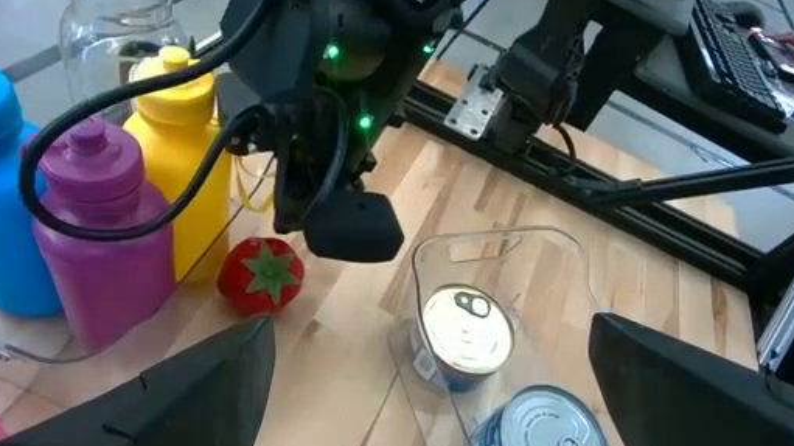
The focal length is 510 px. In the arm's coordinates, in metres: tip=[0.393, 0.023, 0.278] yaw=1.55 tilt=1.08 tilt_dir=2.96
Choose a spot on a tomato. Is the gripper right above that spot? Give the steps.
Tomato: at (263, 275)
Spot straight below the gripper: below the image
Gap right in the image ≈ -0.045 m
Gap up in the image ≈ 0.177 m
Image right, in the arm's axes = (cos(yaw), sin(yaw)) = (cos(1.55), sin(1.55)) = (0.021, 1.000)
Image up, in the arm's axes = (-sin(yaw), cos(yaw)) = (-1.000, 0.021)
Move = gap right × image right + gap up × image up = -0.045 × (0.021, 1.000) + 0.177 × (-1.000, 0.021) = (-0.178, -0.041) m
Target = tip + move = (0.393, 0.023) + (-0.178, -0.041) = (0.215, -0.018) m
Length of the move = √((-0.178)² + (-0.041)²) = 0.183 m
Lined up (within 0.02 m)? 0.183 ≥ 0.02, so no
